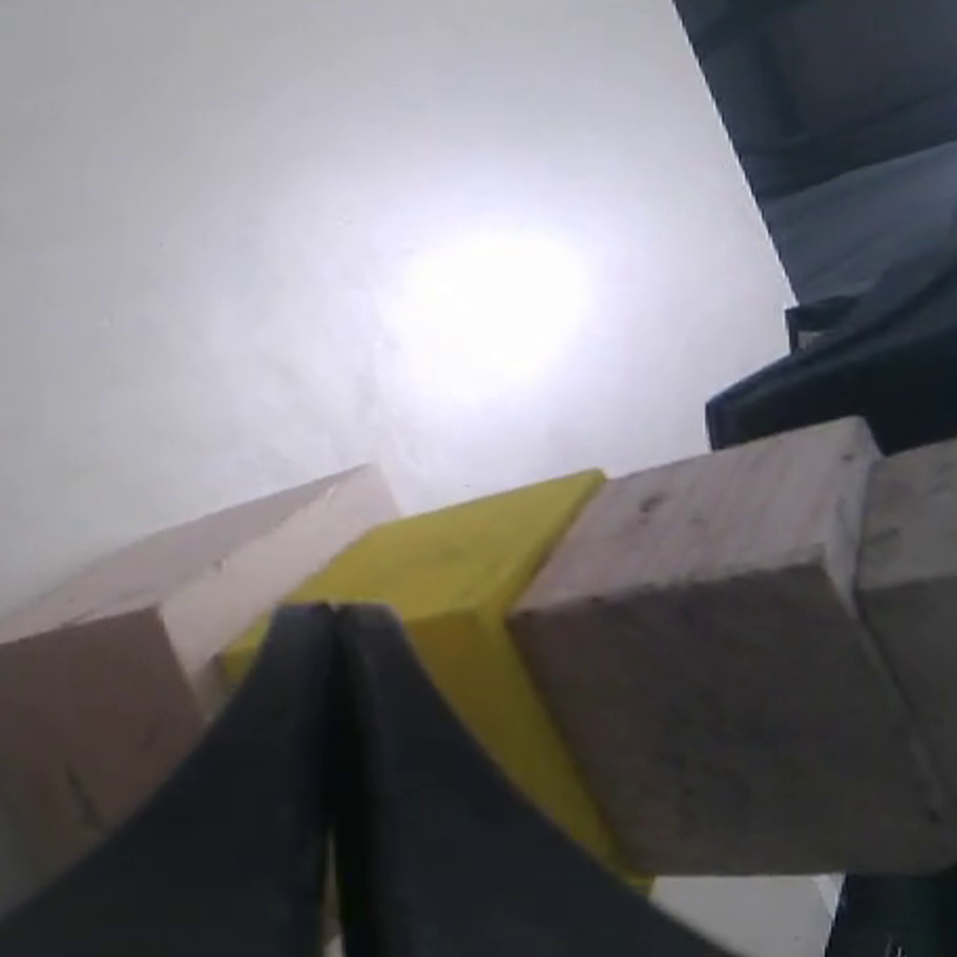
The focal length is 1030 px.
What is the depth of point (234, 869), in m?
0.067
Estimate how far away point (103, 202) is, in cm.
32.0
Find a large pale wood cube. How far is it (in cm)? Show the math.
Pixel: (716, 685)
Opposite edges: (677, 465), (771, 872)
Apparent size = sqrt((771 - 677)**2 + (872 - 465)**2) = 418 px
True size ~ 6.6 cm
Distance from the camera = focal length * true size / apparent size = 1030 * 6.6 / 418 = 16.3 cm
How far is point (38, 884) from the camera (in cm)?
24.2
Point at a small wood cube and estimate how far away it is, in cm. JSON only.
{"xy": [934, 532], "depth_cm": 14.2}
